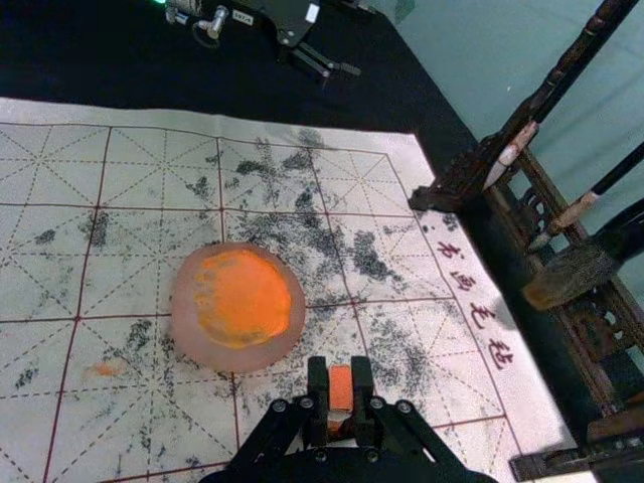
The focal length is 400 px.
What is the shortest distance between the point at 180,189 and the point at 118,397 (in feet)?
0.595

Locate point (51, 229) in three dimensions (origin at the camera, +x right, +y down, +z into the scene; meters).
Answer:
(-0.200, -0.009, 0.294)

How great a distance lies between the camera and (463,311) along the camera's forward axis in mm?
345

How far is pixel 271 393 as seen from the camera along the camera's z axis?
26.2cm

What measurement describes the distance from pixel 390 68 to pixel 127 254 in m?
0.497

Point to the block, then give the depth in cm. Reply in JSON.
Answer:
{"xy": [341, 390], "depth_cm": 15.6}

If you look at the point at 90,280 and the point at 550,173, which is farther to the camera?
the point at 550,173

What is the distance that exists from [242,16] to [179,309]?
24.7cm

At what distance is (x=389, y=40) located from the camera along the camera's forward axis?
0.690m

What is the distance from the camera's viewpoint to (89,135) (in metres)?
0.362

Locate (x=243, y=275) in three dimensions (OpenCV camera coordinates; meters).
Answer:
(-0.057, 0.025, 0.298)

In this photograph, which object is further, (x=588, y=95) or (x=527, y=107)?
(x=588, y=95)

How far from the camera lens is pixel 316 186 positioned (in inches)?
15.77

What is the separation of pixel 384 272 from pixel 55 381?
0.253m

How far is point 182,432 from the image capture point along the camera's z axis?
9.21 inches

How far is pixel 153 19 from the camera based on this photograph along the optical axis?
1.720ft

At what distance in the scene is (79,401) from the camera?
0.230 metres

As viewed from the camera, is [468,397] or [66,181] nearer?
[468,397]
